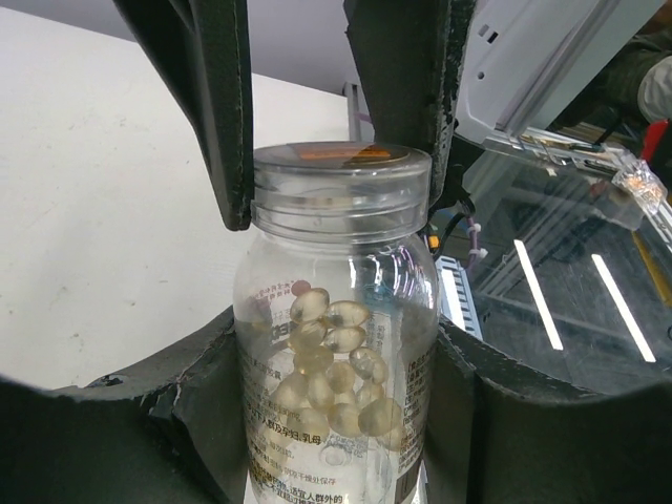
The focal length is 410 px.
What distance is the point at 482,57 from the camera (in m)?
0.303

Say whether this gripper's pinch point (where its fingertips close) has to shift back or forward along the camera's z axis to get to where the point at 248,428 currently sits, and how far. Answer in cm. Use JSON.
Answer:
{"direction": "back", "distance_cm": 4.3}

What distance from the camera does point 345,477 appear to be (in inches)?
3.66

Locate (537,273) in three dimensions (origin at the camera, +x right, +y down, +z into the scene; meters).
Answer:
(0.238, 0.021, 0.486)

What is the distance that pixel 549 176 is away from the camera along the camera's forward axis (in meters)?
0.643

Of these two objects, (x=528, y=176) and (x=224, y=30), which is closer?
(x=224, y=30)

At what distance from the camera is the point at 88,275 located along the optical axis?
0.322m

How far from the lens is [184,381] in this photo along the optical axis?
0.075 m

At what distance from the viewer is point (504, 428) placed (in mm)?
61

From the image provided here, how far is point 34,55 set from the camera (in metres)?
0.473

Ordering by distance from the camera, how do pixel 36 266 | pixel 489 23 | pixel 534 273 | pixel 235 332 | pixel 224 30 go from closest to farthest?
pixel 224 30 < pixel 235 332 < pixel 489 23 < pixel 36 266 < pixel 534 273

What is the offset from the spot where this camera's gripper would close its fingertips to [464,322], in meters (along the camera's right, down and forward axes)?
(0.126, 0.048, 0.256)

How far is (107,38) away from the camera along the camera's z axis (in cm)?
53.7

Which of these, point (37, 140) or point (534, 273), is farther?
point (534, 273)

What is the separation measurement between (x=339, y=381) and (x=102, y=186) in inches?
14.88

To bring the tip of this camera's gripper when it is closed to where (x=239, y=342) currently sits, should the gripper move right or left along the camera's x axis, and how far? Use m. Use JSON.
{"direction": "left", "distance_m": 0.024}

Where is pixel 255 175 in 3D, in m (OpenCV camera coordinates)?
(-0.017, -0.017, 0.089)

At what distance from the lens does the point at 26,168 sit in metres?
0.370

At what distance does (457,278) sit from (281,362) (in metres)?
0.382

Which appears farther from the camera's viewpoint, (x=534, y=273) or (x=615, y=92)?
(x=615, y=92)

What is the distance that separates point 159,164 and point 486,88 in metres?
0.318

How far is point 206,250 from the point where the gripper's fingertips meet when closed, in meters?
0.250

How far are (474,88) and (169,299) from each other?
11.43 inches

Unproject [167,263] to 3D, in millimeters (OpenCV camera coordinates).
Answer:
(-144, 6, 350)

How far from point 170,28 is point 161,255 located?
0.950ft

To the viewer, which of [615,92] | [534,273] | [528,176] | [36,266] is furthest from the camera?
[615,92]

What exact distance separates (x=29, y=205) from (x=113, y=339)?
153 mm
